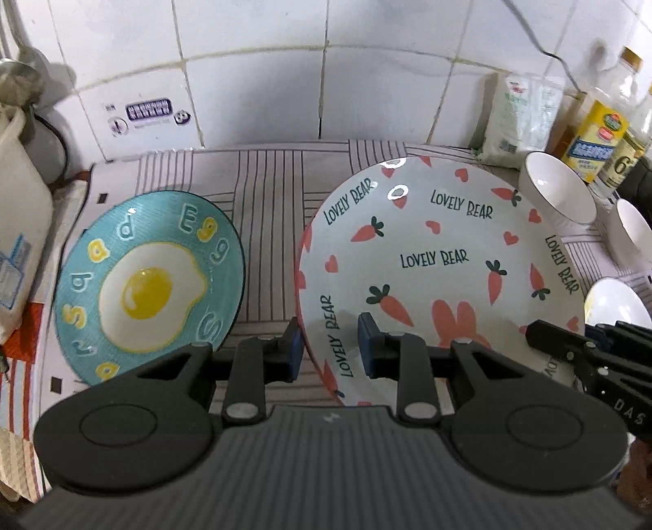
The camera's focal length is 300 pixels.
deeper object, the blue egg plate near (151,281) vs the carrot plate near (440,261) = blue egg plate
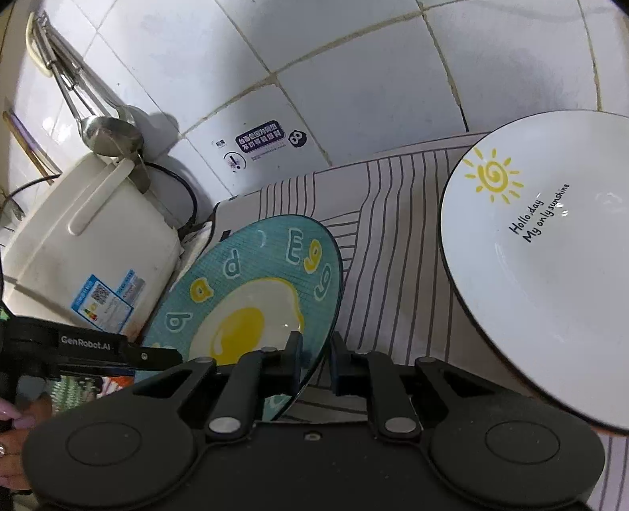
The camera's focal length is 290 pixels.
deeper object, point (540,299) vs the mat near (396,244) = mat near (396,244)
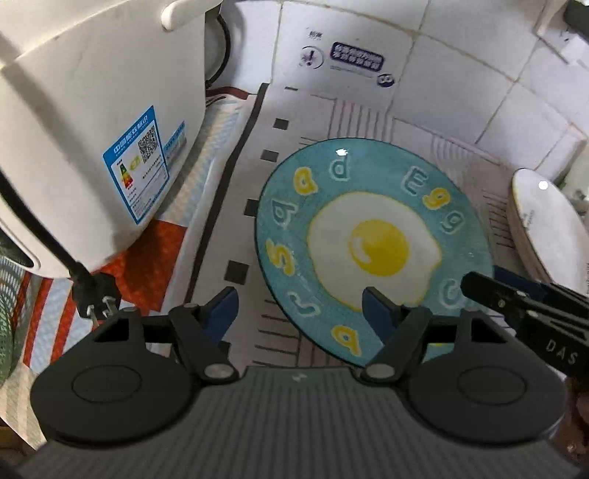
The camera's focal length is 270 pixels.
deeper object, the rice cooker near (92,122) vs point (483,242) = point (483,242)
